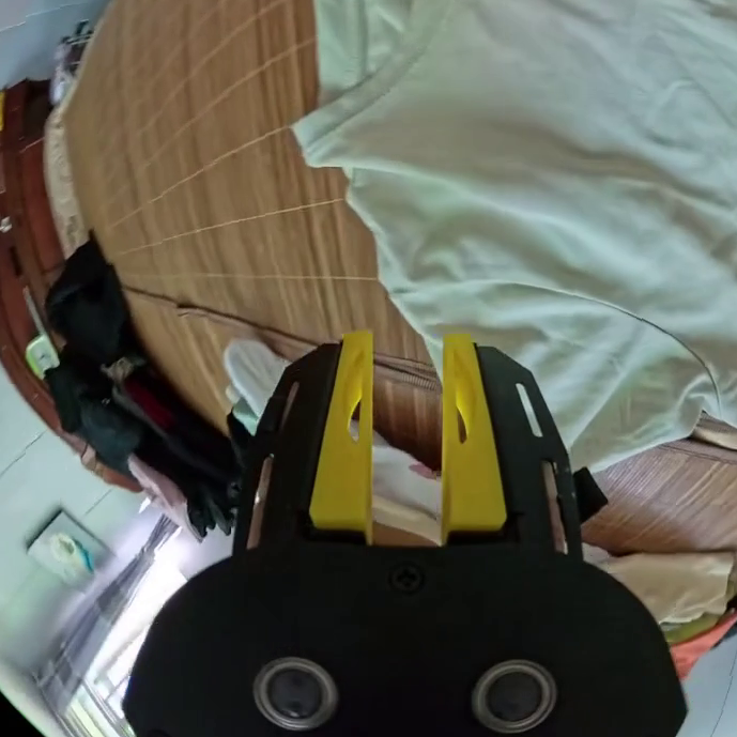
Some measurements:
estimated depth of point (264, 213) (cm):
29
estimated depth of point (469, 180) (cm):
16
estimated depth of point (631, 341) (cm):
15
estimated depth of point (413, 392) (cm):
31
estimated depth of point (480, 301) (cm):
20
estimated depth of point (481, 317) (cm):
20
